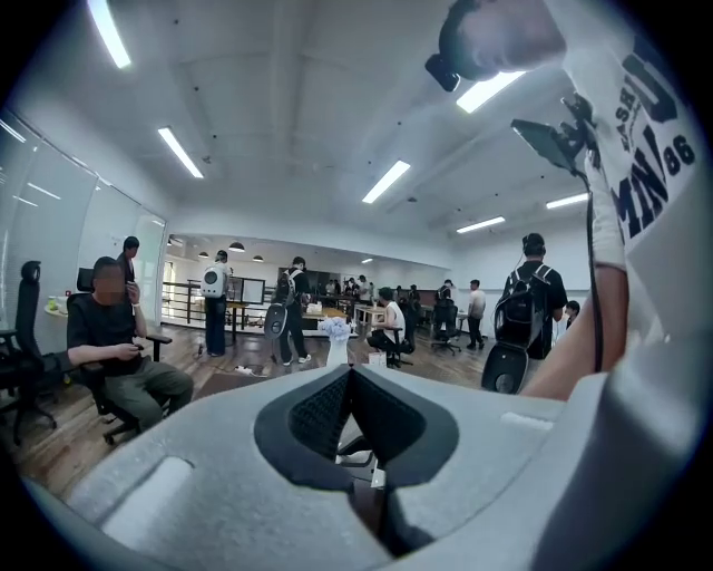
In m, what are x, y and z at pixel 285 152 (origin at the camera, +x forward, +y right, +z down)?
(2.702, -1.346, -2.579)

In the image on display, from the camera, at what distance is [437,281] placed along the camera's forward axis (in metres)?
5.464

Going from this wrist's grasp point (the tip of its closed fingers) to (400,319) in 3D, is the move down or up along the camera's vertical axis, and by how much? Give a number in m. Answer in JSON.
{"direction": "down", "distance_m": 0.472}

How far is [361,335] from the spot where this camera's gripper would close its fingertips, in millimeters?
4482

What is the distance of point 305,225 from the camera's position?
12.532ft

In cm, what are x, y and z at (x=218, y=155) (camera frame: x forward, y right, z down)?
(242.7, -280.4, -264.8)

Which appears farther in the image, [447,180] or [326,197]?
[326,197]

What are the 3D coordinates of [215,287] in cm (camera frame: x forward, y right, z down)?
(199.0, -195.1, 5.8)

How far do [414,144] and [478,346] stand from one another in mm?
4633

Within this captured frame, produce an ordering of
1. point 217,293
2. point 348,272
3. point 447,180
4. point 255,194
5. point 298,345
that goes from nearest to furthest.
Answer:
point 217,293 → point 298,345 → point 447,180 → point 255,194 → point 348,272

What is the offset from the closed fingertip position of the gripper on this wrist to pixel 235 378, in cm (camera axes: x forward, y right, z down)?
(49.1, -53.4, 37.2)

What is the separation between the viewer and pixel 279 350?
2837 mm

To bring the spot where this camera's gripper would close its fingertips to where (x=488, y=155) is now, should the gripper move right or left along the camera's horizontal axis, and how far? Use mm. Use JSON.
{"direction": "right", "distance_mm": 2242}

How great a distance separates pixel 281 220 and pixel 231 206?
4.150ft

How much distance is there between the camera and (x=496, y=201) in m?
2.965

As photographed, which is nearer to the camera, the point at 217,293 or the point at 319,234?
the point at 217,293

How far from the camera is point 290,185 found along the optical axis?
3686mm

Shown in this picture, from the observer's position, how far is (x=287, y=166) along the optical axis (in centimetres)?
306.7

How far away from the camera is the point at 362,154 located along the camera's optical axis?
2.736 m

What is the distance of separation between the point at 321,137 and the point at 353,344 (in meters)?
4.150

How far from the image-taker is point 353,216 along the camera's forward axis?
425.1 centimetres

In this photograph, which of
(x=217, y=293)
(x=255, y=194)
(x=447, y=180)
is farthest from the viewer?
(x=255, y=194)

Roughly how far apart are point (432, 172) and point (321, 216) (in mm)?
2667

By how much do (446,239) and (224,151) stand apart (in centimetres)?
654.0

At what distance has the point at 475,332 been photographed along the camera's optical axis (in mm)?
3618

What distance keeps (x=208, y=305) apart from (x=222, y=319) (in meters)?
0.307

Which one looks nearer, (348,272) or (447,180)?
(447,180)
